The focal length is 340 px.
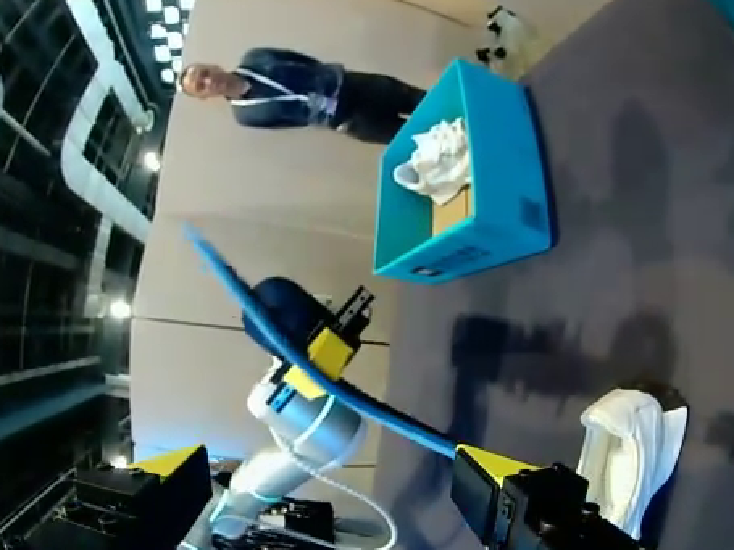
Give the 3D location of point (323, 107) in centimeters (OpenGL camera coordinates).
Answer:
(-16.9, 73.7, -134.4)

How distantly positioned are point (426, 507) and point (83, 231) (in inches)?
225.74

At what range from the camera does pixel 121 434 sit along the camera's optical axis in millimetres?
4194

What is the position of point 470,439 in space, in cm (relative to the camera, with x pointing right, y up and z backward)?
(18.6, -27.6, -51.9)

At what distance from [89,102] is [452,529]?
5.552 meters

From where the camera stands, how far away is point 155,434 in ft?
5.082

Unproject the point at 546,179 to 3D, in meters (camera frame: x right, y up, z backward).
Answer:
(0.270, 0.151, -0.450)

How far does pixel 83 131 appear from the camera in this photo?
124.70 inches

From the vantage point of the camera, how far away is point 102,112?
3.473 m

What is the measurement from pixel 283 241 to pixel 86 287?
4.509 metres

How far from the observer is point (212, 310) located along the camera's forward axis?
171.8 centimetres

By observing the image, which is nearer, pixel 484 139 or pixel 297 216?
pixel 484 139

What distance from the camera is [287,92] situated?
1284 millimetres

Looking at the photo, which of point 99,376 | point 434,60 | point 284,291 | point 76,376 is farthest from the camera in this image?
point 99,376

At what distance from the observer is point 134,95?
158.70 inches

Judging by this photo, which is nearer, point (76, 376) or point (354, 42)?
point (354, 42)

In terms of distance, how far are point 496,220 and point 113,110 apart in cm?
583.7

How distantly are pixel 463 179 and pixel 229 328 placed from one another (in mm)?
1518

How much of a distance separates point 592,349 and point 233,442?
1895 millimetres

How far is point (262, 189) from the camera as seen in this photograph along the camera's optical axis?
1.870 meters

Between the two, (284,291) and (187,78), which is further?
(187,78)

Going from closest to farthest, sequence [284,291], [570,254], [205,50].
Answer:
1. [284,291]
2. [570,254]
3. [205,50]

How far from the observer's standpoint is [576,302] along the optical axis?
37.2cm
